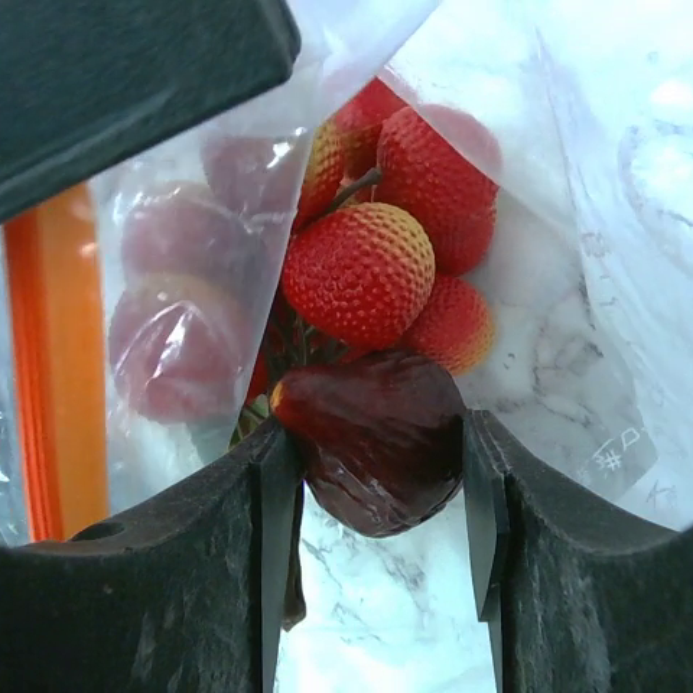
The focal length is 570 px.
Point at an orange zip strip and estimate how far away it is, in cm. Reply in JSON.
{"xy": [51, 241], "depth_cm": 7.5}
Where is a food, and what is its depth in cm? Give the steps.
Location: (374, 425)
Opposite edges: (348, 365), (423, 521)
Size in the image = √((423 − 348)² + (521 − 365)²) = 173 px
Real size ≈ 4.3 cm
Distance = focal length × real size / size in the image = 570 × 4.3 / 173 = 14.2 cm
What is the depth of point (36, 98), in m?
0.060
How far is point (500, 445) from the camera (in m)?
0.112
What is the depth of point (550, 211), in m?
0.202
